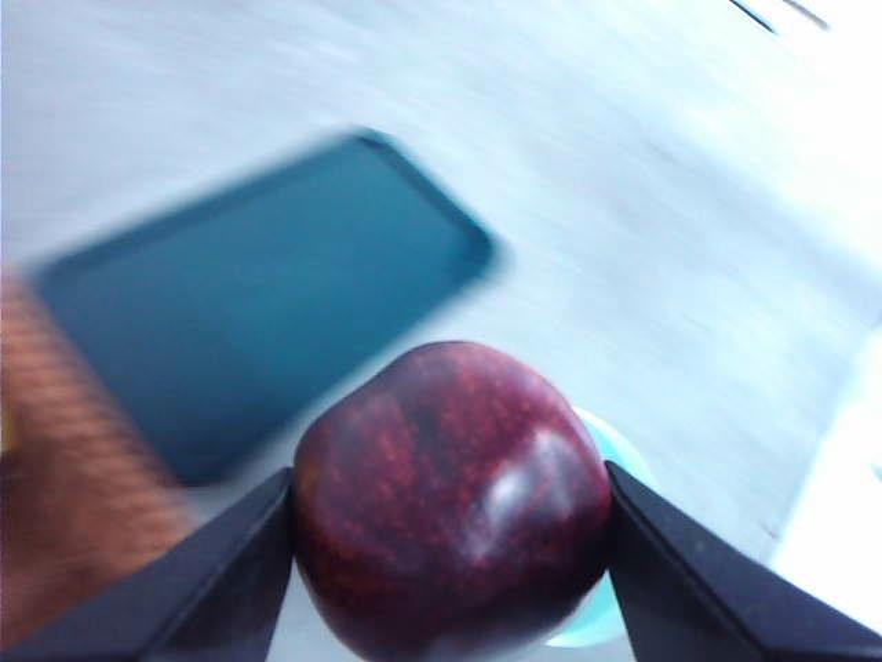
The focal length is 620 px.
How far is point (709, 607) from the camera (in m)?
0.078
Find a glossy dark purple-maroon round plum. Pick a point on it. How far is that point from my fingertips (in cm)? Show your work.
Where the fingertips would meet: pixel (456, 482), depth: about 12.3 cm
Glossy dark purple-maroon round plum: pixel (451, 488), depth: about 9.6 cm
Ahead = object depth - fingertip depth = 9.6 - 12.3 = -2.7 cm
Right of the fingertips: about -0.1 cm
Down from the fingertips: about -0.6 cm
Total distance = sqrt(ahead^2 + right^2 + down^2) = sqrt((-2.7)^2 + (-0.1)^2 + (-0.6)^2) = 2.8 cm
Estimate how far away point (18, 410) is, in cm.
28.0
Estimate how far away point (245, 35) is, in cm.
51.7
